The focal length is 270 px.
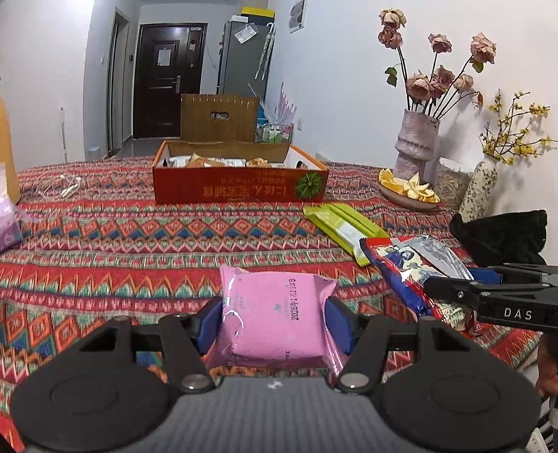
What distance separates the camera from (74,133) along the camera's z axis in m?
2.056

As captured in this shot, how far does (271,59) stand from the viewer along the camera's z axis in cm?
269.8

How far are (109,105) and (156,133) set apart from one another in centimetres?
139.9

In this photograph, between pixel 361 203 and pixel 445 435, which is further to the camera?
pixel 361 203

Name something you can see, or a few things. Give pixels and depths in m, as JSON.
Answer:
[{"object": "tabletop", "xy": [107, 244], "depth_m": 0.322}, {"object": "pink packet", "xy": [274, 317], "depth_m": 0.127}]

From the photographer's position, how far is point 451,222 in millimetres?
532

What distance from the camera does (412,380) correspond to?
0.175ft

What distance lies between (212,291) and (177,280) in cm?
4.5

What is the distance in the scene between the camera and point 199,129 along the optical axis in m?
1.230

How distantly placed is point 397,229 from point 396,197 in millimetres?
150

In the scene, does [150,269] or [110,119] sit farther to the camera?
[110,119]

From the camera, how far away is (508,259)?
38.0 cm

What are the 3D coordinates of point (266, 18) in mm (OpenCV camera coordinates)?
(-132, -2451, 2506)

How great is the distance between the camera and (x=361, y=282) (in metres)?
0.332

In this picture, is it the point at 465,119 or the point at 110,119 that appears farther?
the point at 110,119

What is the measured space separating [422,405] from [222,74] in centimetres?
325.4

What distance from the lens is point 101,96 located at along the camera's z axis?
8.037 feet

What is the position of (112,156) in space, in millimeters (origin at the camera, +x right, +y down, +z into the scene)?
(-2246, -973, 3108)
